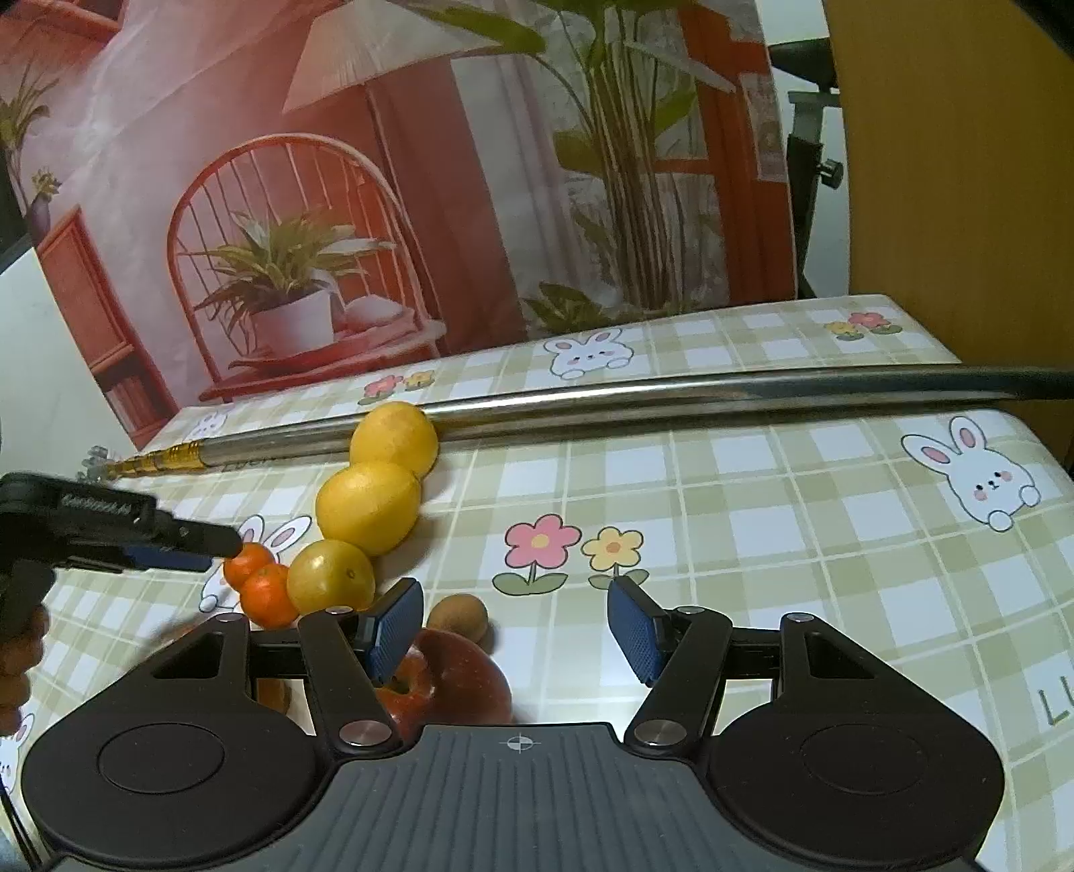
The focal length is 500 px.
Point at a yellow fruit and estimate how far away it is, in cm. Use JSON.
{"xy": [367, 507], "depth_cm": 26.3}
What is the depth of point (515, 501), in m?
0.296
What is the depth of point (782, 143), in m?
0.472
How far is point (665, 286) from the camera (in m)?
0.614
